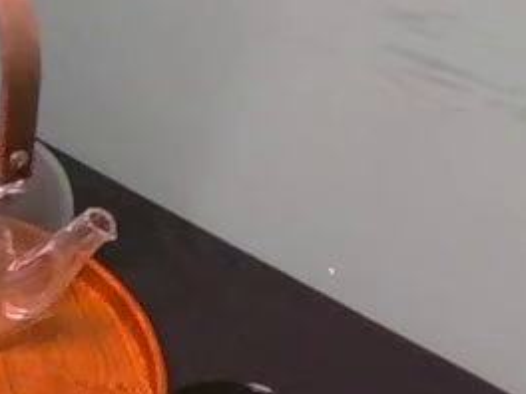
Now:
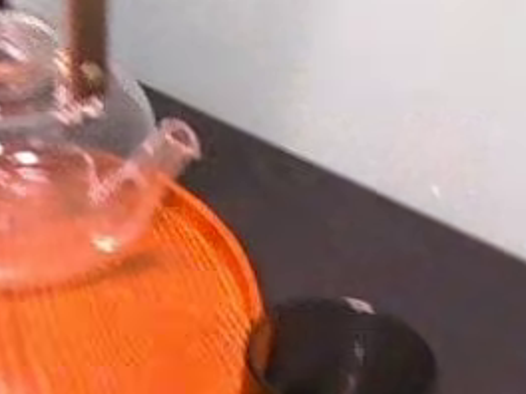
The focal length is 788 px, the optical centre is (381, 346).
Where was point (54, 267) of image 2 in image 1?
out of view
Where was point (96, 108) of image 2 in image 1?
[19, 189]
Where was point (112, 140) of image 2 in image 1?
[32, 219]
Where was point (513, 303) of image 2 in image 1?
[399, 383]
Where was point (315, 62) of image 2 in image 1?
[226, 147]
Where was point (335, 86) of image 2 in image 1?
[244, 170]
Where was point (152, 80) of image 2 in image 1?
[64, 146]
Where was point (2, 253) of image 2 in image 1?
out of view
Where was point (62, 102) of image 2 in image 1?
out of view
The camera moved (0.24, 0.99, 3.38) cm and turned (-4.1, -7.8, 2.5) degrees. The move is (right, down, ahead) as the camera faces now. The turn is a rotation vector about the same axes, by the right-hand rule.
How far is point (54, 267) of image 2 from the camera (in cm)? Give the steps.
Match in image 1: out of view, so can't triangulate
Depth ≈ 33.2 cm
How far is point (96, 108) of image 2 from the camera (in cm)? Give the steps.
Match in image 1: (19, 189)
Lens distortion: small
With the camera's turn undone = (19, 189) rotated by (4.1, 7.8, -2.5) degrees = (130, 152)
Disparity in y = 152 - 108 = 44 px
Pixels from centre = 152 - 346 = -194 px
Depth = (focal length × move down - pixels from centre × move ahead) / disparity = (788 × 0.99 - (-194) × 3.38) / 44 = (780.12 - (-655.72)) / 44 = 1435.84 / 44 = 32.6 cm
